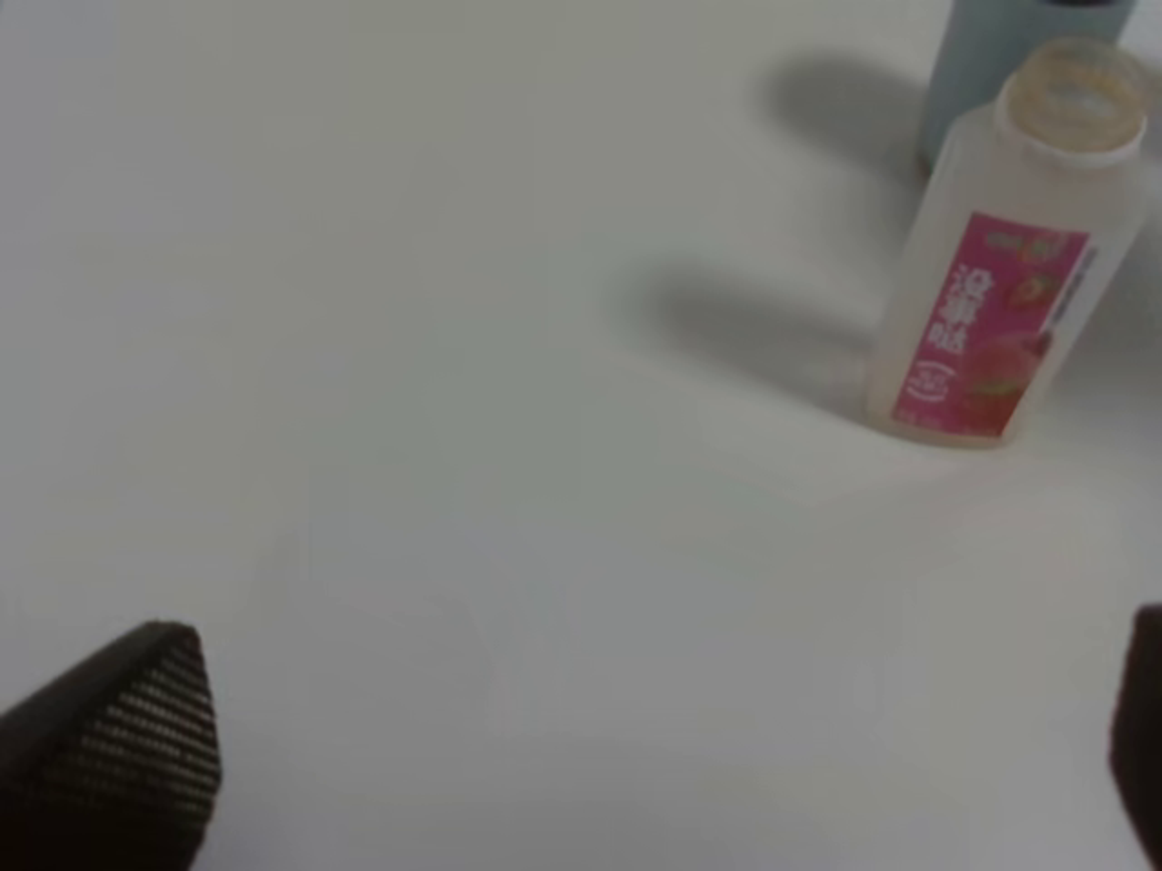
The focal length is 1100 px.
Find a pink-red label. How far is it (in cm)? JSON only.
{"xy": [990, 327], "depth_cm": 34.8}
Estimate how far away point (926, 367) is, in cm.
37.0
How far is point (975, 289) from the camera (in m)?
0.34
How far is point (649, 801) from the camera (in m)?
0.31
